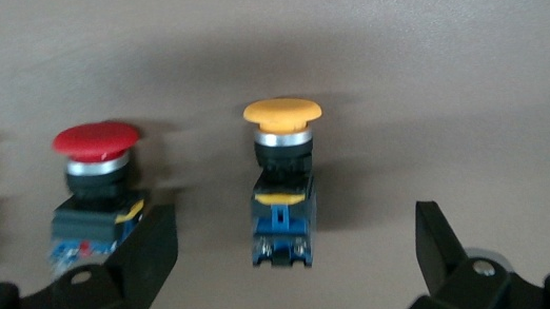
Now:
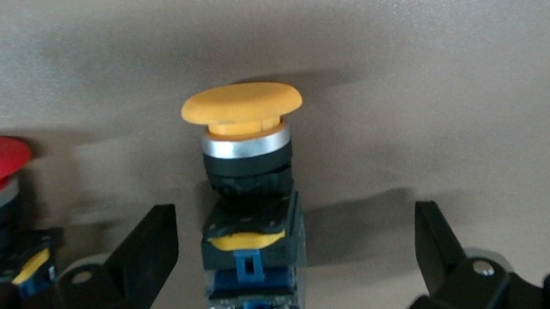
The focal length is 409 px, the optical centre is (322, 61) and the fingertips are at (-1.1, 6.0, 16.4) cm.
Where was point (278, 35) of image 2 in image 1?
[309, 65]
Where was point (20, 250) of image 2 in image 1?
[127, 199]
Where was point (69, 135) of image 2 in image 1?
[161, 125]
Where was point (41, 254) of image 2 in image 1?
[140, 203]
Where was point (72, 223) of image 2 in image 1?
[156, 187]
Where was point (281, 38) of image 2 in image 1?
[312, 64]
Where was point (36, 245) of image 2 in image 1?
[135, 198]
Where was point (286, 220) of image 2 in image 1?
[306, 189]
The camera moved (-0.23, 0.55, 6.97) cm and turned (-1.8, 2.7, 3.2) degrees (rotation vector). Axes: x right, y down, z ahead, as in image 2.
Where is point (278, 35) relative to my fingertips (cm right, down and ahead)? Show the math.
In image 1: (309, 65)
Lens distortion: small
With the camera's turn undone = (309, 65) rotated by (1.8, -2.7, -3.2) degrees = (290, 53)
Disparity in y = 53 - 35 = 18 px
Pixels from centre = 53 - 61 = -8 px
Depth = (focal length * move down - pixels from centre * move ahead) / disparity = (409 * 0.55 - (-8) * 6.97) / 18 = (224.95 - (-55.76)) / 18 = 280.71 / 18 = 15.6 cm
Right of the camera = (x - centre x) * depth / focal length = (278 - 322) * 15.6 / 409 = -1.7 cm
Down from the camera = (y - centre y) * depth / focal length = (35 - 61) * 15.6 / 409 = -1.0 cm
Offset = (right, down, depth) - fingertips = (-1.7, -1.0, 15.6) - (-1.1, 6.0, 16.4) = (-0.6, -7.0, -0.8) cm
Between the fingers? no
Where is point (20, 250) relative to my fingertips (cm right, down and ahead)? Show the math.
In image 1: (127, 199)
Lens distortion: small
With the camera's turn undone = (127, 199) rotated by (1.8, -2.7, -3.2) degrees = (113, 199)
Disparity in x = 113 - 20 = 93 px
Pixels from centre = 113 - 322 = -209 px
Depth = (focal length * move right - pixels from centre * move ahead) / disparity = (409 * (-0.23) - (-209) * 6.97) / 93 = (-94.07 - (-1456.73)) / 93 = 1362.66 / 93 = 14.7 cm
Right of the camera ≈ -11.0 cm
Down from the camera ≈ 6.9 cm
Offset = (right, down, depth) - fingertips = (-11.0, 6.9, 14.7) - (-1.1, 6.0, 16.4) = (-9.9, 0.9, -1.7) cm
Between the fingers? no
